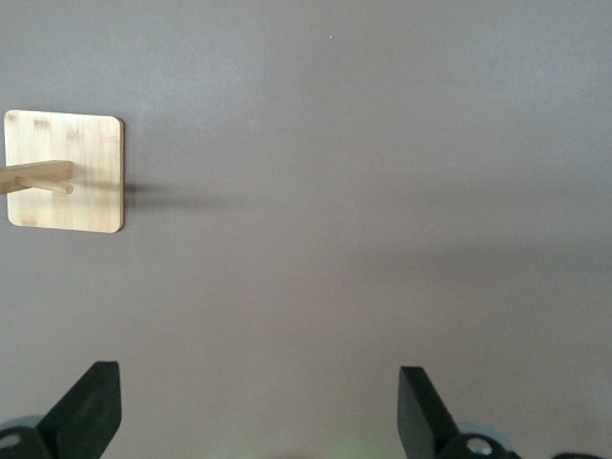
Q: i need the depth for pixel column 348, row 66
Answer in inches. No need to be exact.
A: Approx. 24in
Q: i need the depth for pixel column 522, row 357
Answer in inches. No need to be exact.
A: Approx. 28in
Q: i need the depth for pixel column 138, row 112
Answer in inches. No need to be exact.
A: Approx. 25in
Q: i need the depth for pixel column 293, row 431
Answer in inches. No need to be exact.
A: Approx. 29in
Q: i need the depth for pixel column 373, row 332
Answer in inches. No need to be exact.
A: Approx. 27in
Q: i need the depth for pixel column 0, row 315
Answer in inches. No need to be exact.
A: Approx. 27in
